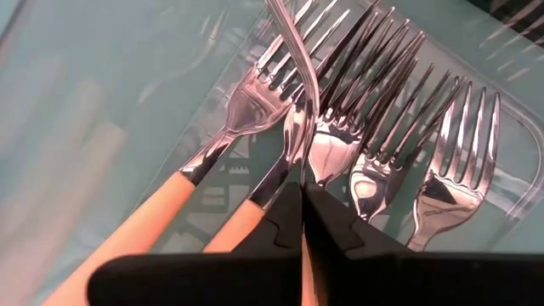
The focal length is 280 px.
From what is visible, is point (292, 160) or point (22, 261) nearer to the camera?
point (292, 160)

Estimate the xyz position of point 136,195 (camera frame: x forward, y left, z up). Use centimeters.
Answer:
(13.4, 6.6, -2.0)

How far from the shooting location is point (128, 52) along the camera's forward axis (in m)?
0.127

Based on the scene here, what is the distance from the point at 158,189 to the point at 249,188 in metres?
0.042

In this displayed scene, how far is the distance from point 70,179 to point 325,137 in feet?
0.412

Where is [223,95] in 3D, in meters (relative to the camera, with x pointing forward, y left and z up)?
(0.126, 0.022, 0.026)

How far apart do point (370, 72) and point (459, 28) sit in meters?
0.040

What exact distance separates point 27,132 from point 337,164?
150 millimetres

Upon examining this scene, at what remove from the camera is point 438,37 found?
11.3cm

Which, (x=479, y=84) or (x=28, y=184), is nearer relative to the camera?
(x=479, y=84)

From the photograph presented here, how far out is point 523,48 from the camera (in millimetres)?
113

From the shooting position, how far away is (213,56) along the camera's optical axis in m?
0.125

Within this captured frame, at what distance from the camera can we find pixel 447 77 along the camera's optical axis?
4.50 inches

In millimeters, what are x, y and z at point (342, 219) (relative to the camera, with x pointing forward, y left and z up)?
(73, -19, -18)

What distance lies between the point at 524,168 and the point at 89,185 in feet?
0.657

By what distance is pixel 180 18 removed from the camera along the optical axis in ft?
0.408

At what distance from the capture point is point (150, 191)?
13.3 cm

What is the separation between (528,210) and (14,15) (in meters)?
0.250

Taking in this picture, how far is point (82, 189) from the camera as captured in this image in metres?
0.136

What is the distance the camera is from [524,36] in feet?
0.367
